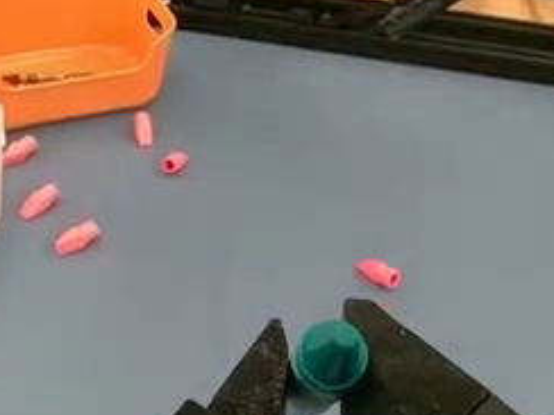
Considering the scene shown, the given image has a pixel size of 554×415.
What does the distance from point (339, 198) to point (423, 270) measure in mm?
71

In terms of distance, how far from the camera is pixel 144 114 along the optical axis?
0.486m

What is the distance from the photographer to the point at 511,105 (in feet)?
1.891

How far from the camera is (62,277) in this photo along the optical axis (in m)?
0.380

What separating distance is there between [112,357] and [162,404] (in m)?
0.036

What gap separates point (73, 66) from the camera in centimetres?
52.5

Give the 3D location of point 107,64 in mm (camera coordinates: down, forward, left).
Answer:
(-105, 534, 126)

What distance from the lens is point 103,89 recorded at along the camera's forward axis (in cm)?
47.5

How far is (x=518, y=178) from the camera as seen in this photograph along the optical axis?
0.506m

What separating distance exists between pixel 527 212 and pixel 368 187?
10.1 cm

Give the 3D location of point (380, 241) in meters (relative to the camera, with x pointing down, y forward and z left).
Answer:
(0.020, 0.439, -0.059)

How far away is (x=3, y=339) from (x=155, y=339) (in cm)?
7.4

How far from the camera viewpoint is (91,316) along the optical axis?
36.5cm

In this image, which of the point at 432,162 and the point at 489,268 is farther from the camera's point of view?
the point at 432,162

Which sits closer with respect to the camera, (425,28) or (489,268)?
(489,268)

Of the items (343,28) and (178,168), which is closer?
(178,168)

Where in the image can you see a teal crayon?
(332, 354)

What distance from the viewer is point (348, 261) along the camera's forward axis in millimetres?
421
